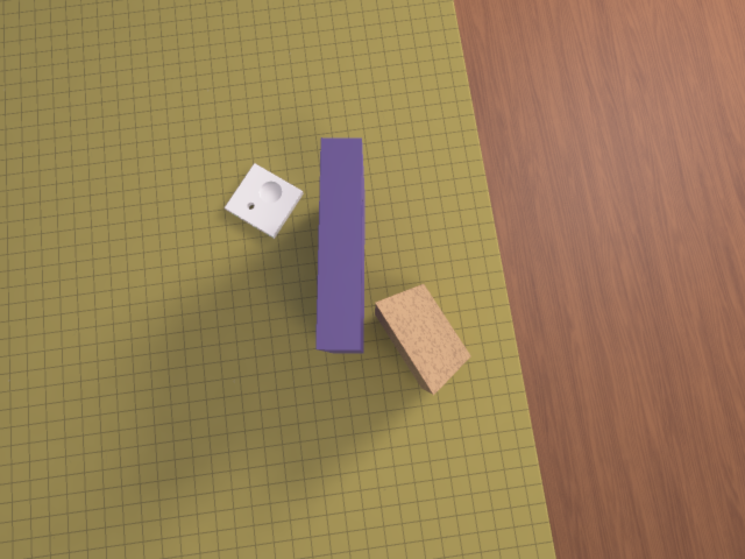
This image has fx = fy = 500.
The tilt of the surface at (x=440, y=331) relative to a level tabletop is 60°.
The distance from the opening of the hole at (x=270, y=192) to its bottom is 0.2 in.
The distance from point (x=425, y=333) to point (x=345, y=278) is 4.6 in.
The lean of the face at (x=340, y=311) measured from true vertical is 90°.
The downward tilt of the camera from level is 81°.
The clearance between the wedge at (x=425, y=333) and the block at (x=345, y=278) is 0.4 in.
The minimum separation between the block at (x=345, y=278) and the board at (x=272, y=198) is 1.3 in.
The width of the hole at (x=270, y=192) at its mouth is 1.0 in.
